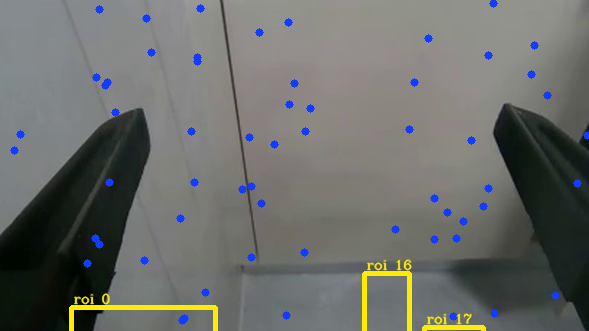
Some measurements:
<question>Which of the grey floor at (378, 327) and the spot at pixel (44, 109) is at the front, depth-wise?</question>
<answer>The spot at pixel (44, 109) is the nearer one.</answer>
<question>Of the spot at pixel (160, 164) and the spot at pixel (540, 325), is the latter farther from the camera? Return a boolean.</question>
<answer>true</answer>
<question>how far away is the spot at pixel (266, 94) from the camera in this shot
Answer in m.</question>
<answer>The camera is 0.478 meters from the spot at pixel (266, 94).</answer>
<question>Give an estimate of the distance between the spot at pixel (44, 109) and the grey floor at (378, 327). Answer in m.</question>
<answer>0.662 meters</answer>
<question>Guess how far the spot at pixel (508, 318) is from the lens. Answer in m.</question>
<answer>About 0.749 meters.</answer>
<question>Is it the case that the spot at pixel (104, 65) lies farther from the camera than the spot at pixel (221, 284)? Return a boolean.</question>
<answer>false</answer>
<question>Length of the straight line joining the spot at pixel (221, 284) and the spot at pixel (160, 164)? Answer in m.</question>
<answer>~0.298 meters</answer>
